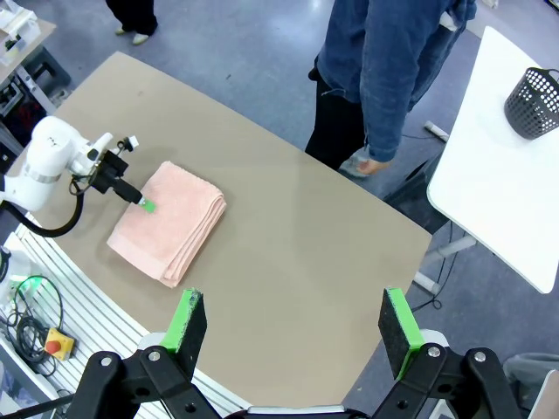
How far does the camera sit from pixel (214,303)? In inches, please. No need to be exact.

27 inches.

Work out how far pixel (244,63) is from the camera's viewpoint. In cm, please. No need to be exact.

203 centimeters.

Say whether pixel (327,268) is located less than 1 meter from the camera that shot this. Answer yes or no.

Yes.

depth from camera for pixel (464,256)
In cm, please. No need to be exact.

170 centimeters.

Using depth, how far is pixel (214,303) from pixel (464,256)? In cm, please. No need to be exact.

163 centimeters.

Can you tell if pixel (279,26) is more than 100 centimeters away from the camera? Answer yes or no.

Yes.

